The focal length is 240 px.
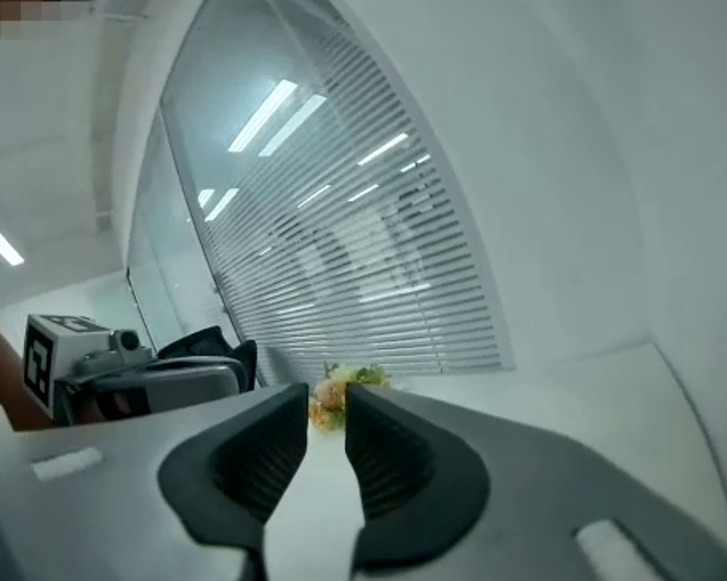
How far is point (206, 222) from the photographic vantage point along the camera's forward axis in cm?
95.2

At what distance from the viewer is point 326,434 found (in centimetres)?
50.0

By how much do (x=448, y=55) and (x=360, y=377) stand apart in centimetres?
71.6

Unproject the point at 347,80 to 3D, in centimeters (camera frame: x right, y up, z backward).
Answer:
(-2.2, 48.9, -44.5)

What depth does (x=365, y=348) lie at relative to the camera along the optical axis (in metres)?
0.71

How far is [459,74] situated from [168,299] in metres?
2.39

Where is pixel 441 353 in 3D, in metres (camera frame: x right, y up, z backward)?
(0.193, -0.155, -0.590)

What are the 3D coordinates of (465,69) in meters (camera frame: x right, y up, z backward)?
(0.205, 0.395, -0.330)

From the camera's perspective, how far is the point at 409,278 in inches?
22.45

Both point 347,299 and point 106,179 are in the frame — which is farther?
point 106,179

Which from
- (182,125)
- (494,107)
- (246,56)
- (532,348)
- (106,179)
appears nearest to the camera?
(494,107)

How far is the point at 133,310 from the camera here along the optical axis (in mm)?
3278

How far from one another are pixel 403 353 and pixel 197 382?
568 millimetres

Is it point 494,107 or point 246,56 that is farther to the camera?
point 246,56

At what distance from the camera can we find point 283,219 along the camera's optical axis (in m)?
0.70

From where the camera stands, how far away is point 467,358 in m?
0.56

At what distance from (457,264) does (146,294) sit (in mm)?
3519

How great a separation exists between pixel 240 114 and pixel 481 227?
82.4 centimetres

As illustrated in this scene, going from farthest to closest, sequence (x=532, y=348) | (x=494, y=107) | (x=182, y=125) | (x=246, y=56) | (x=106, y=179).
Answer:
(x=106, y=179) > (x=182, y=125) > (x=246, y=56) > (x=532, y=348) > (x=494, y=107)

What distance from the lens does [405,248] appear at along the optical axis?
21.58 inches

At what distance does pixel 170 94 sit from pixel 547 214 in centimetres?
170.6

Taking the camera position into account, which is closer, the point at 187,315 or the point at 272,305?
the point at 272,305

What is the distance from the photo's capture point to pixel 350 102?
465mm
